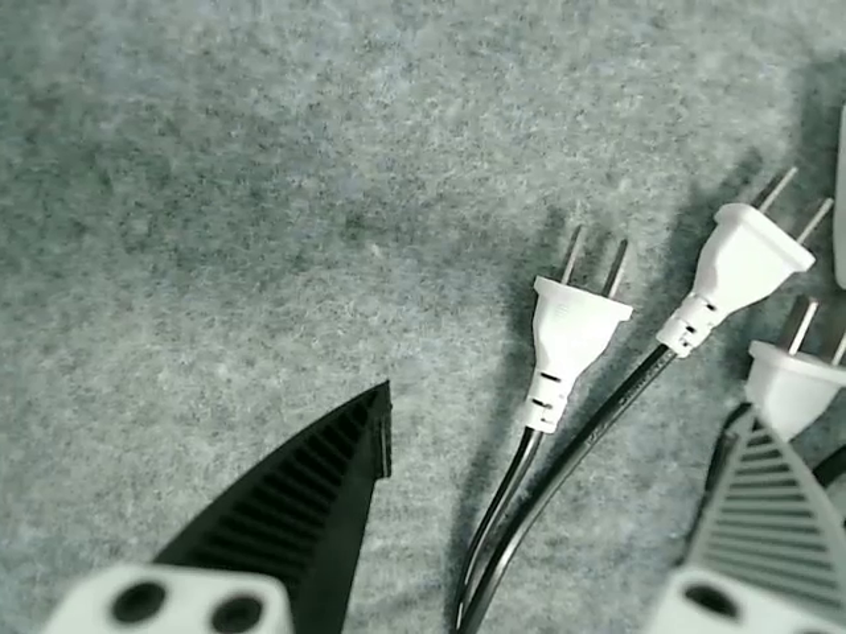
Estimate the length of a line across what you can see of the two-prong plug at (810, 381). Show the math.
Actual span ≈ 2.1 cm
Endpoints: (774, 345), (830, 402)
Span in pixels = √((830 - 774)² + (402 - 345)²) = 80 px
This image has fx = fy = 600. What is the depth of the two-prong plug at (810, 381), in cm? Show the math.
Distance = focal length × actual span / span in pixels = 600 × 2.1 / 80 = 15.8 cm
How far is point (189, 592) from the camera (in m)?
0.07
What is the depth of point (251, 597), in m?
0.07
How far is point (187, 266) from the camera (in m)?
0.16
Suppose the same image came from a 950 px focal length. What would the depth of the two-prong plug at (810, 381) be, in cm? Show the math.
Distance = focal length × actual span / span in pixels = 950 × 2.1 / 80 = 24.9 cm
